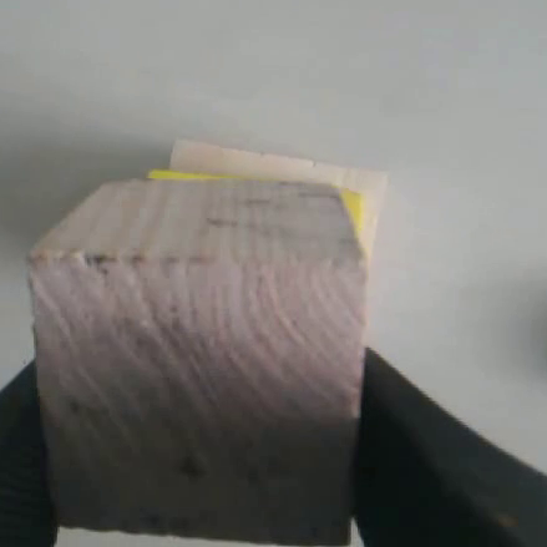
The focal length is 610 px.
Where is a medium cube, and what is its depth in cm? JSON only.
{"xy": [199, 361], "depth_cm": 9.0}
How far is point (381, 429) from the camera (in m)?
0.09
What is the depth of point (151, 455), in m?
0.08
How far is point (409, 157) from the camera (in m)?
0.29
